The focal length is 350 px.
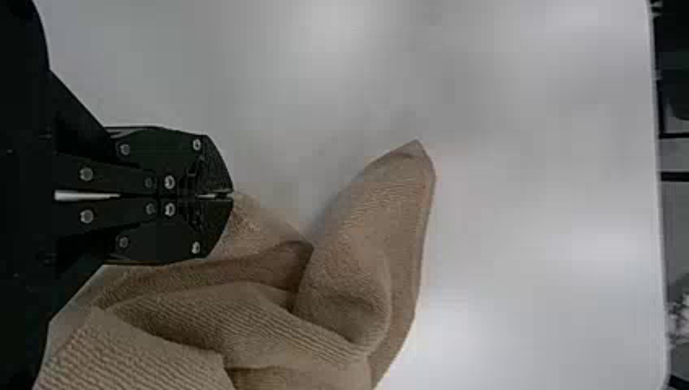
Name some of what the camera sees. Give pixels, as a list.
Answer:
- towel [350, 285]

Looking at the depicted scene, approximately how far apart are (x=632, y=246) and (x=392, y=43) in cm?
45.5

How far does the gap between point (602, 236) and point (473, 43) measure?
31.4cm

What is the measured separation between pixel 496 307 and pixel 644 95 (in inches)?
15.35

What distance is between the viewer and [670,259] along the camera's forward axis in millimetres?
2342

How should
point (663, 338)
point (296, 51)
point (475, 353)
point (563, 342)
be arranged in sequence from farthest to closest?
1. point (663, 338)
2. point (563, 342)
3. point (475, 353)
4. point (296, 51)

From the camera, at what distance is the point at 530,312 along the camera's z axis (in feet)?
1.329

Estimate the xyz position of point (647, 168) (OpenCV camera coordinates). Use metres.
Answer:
(0.431, -0.037, 0.506)

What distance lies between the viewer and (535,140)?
0.409 metres

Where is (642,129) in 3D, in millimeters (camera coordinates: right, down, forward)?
(417, -92, 498)

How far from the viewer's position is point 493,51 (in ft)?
1.252

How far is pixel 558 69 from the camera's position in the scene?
0.424 metres

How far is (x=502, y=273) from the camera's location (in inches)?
15.09

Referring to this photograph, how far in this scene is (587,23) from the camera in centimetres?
44.4

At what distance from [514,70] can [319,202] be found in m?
0.272

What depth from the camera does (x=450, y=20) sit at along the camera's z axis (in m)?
0.360

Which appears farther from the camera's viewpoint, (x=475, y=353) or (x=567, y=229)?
(x=567, y=229)

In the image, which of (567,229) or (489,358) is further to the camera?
(567,229)
